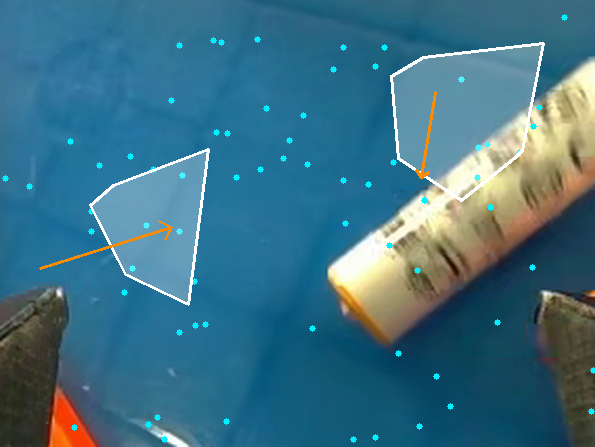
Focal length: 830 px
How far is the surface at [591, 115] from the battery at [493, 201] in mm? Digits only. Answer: 18
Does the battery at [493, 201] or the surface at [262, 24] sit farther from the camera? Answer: surface at [262, 24]
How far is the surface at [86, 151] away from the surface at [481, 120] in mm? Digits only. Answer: 72
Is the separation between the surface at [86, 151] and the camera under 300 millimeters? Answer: yes
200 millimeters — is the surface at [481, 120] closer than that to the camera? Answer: yes
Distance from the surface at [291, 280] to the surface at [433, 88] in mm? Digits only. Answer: 40
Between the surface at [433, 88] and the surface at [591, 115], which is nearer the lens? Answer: surface at [591, 115]
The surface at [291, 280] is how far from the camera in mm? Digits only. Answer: 141
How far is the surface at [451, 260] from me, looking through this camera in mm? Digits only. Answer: 124
